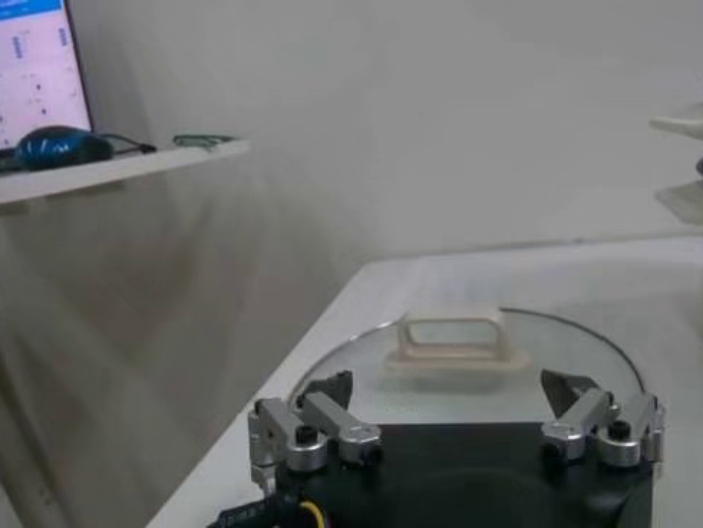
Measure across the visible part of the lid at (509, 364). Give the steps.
Real span ≈ 28.3 cm
Endpoints: (311, 369), (629, 362)
Span in the image = √((629 − 311)² + (369 − 362)²) = 318 px
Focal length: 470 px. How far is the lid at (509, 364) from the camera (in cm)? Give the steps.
Distance = focal length × real span / span in the image = 470 × 28.3 / 318 = 41.8 cm
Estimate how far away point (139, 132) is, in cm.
74.3
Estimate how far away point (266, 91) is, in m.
0.691
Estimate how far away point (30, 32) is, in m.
0.652
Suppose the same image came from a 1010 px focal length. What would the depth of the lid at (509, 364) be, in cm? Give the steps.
Distance = focal length × real span / span in the image = 1010 × 28.3 / 318 = 89.9 cm
